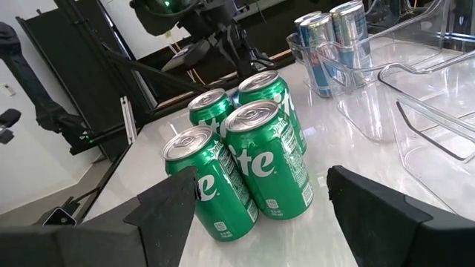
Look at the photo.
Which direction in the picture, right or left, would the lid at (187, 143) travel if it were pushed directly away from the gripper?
left
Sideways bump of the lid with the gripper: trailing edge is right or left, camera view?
right
